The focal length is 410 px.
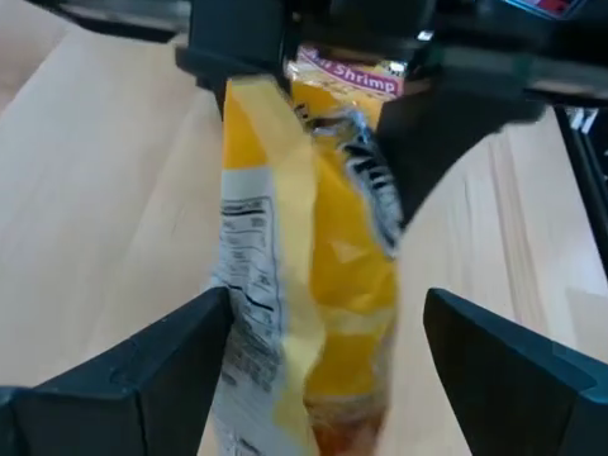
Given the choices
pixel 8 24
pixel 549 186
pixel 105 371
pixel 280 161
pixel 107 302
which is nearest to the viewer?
pixel 105 371

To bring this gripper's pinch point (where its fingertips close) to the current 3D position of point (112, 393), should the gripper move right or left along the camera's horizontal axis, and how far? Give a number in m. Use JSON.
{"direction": "left", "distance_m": 0.031}

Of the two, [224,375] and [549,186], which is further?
[549,186]

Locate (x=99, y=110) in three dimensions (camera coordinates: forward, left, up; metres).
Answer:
(0.247, 0.127, 0.072)

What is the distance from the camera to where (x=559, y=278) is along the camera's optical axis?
305 mm

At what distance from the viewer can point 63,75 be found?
0.826 ft

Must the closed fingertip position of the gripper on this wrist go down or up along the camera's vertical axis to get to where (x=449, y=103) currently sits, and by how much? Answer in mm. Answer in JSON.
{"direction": "up", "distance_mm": 53}

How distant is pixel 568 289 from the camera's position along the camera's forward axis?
0.990ft

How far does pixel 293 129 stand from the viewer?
0.296 ft

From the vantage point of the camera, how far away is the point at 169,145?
0.824 ft

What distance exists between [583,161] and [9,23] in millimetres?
476

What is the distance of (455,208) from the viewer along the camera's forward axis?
306mm

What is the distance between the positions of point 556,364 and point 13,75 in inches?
11.80

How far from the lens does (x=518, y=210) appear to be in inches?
12.92

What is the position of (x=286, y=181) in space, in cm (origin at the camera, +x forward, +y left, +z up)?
(8.8, 0.4, 1.0)

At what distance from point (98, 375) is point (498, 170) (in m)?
0.352

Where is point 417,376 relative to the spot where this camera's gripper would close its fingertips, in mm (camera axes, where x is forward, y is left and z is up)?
(118, -57, -62)

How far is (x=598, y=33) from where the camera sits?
0.107m

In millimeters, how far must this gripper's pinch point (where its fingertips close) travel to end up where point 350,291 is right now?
16

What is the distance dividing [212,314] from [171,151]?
0.184 m

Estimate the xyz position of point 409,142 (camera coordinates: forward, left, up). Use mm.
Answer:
(119, -30, 24)

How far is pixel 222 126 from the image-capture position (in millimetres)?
273

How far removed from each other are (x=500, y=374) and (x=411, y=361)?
165 mm

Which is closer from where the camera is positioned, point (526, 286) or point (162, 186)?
point (162, 186)

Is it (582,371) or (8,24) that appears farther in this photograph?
(8,24)

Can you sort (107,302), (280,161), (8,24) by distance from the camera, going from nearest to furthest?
(280,161)
(107,302)
(8,24)
